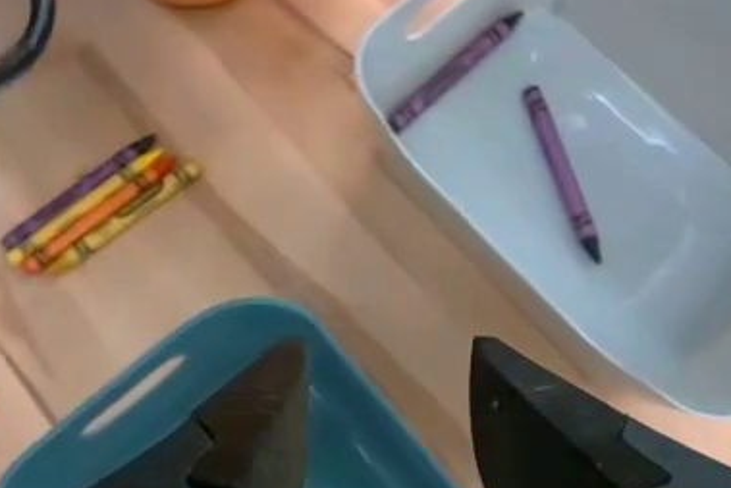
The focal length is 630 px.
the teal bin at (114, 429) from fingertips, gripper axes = Left by 10 centimetres, down by 9 centimetres, forward by 11 centimetres
